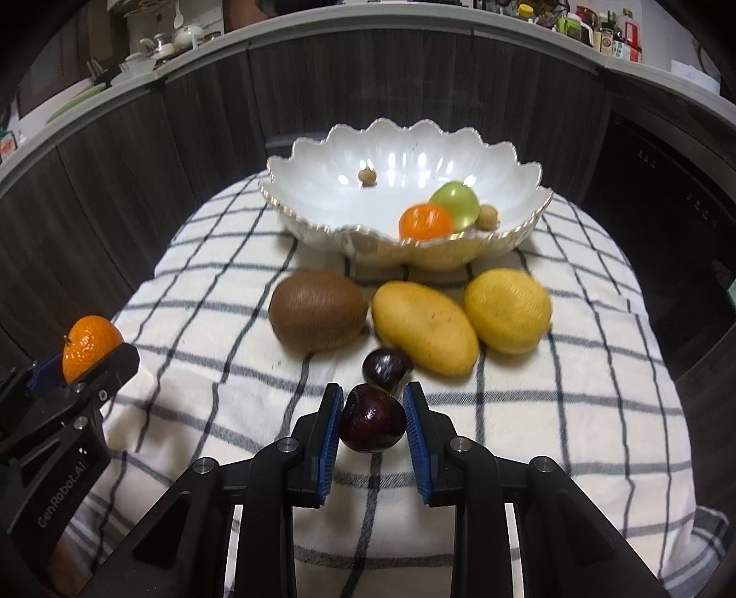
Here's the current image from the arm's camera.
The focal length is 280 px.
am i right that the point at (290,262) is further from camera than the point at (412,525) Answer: Yep.
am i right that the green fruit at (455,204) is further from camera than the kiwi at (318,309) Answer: Yep.
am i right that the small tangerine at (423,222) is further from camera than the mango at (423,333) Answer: Yep.
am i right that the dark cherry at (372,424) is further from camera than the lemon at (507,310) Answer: Nope.
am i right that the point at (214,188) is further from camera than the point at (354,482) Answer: Yep.
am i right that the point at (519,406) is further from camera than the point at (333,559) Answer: Yep.
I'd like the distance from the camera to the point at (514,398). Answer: 0.165m.
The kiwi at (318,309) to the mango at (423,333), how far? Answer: 0.063m.
